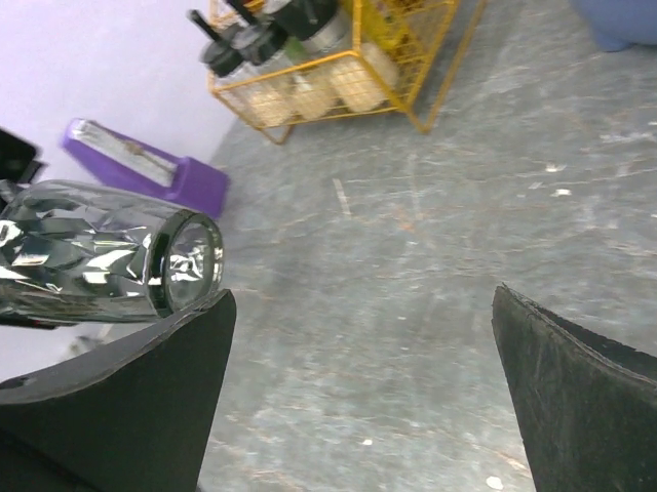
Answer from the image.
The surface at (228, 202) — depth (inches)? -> 25.7 inches
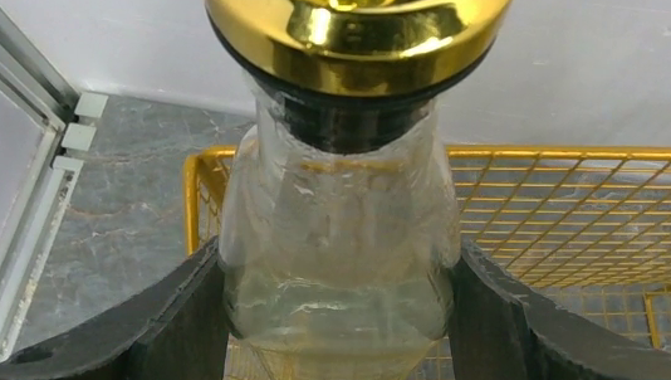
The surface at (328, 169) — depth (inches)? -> 3.7 inches
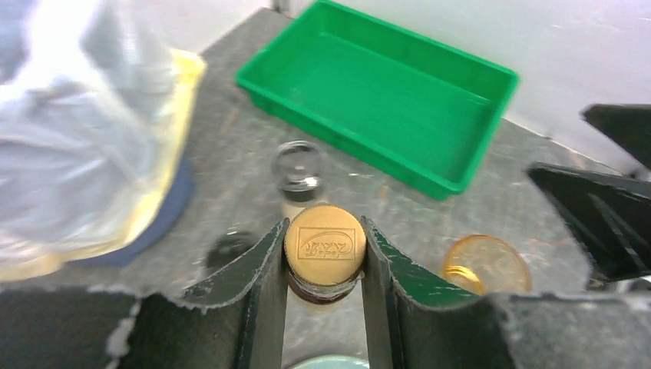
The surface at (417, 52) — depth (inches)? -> 22.0 inches
